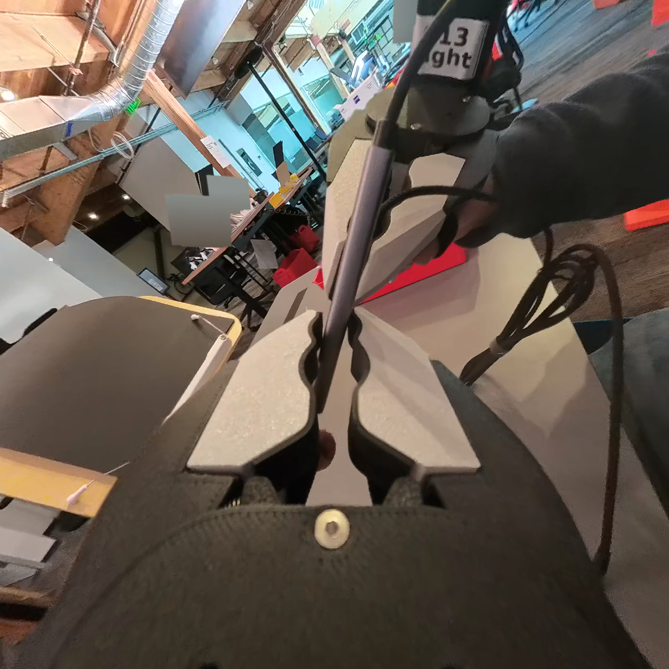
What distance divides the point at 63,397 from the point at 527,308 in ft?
1.873

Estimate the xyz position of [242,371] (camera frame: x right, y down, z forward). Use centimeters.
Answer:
(-2.9, 1.2, 8.9)

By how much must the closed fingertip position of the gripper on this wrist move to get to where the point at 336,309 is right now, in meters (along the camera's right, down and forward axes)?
(0.000, 0.001, -0.032)

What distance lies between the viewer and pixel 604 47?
2256 millimetres

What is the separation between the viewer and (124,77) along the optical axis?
10.904ft

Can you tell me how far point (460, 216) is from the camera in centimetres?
20.2

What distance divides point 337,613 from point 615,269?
4.825ft

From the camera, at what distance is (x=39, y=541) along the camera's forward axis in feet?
8.784

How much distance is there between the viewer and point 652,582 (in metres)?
0.172

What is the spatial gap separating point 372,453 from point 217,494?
3.5 centimetres

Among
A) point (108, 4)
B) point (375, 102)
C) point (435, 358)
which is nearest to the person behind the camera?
point (375, 102)

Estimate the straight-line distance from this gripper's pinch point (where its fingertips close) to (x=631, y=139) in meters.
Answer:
0.259

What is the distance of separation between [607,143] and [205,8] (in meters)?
4.980

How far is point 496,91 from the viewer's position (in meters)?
1.886

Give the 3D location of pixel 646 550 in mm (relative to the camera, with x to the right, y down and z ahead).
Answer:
(201, 139, 181)

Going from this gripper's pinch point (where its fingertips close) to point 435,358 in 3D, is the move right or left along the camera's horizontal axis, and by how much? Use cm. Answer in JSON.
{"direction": "right", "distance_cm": 14.0}

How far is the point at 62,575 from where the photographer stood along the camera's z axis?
7.481 ft

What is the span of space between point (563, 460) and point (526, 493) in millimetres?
245

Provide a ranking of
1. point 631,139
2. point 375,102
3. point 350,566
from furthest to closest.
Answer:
point 631,139 → point 375,102 → point 350,566

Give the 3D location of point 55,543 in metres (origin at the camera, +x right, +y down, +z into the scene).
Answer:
(-2.801, 2.101, 2.819)

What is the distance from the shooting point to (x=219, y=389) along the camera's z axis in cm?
8.3

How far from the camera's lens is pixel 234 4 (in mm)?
3128

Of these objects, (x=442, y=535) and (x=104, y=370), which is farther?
(x=104, y=370)

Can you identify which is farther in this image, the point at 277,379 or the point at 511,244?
the point at 511,244

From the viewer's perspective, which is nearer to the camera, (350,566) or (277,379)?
(350,566)

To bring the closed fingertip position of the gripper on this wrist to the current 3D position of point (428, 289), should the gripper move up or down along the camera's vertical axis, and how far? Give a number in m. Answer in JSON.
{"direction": "up", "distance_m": 0.071}

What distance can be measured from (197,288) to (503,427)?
11.463ft
